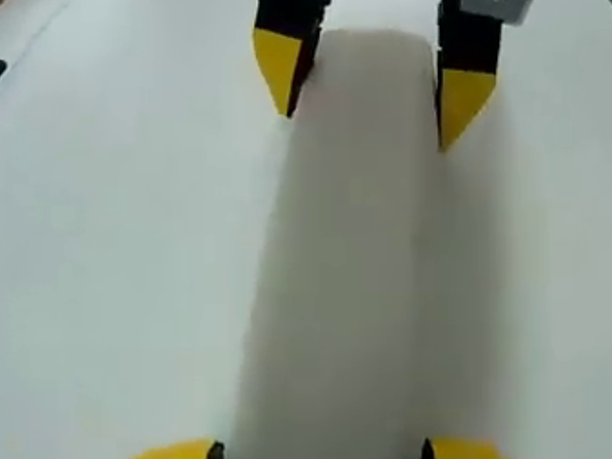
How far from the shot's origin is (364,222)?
0.15 m

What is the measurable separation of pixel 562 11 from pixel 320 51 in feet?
0.68

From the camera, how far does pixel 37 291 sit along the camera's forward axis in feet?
0.51

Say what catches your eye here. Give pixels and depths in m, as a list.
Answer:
- white table [78,300]: 0.150 m

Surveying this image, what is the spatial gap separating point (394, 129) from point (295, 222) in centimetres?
6.4

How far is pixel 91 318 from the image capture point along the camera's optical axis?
0.14 m

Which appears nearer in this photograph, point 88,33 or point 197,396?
point 197,396

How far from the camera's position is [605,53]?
192 mm

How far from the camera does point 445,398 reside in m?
0.12

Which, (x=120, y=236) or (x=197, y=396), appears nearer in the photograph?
(x=197, y=396)

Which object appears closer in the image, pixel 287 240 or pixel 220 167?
pixel 287 240

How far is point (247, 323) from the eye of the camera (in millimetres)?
136

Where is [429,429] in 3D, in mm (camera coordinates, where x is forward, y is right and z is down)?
(111, 41, 67)

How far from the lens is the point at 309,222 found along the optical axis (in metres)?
0.15

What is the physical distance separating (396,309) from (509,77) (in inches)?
5.89

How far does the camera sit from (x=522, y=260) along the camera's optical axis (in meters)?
0.14

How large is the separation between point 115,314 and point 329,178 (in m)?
0.11

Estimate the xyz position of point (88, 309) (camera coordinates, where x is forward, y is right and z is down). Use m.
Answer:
(0.147, -0.097, 0.033)
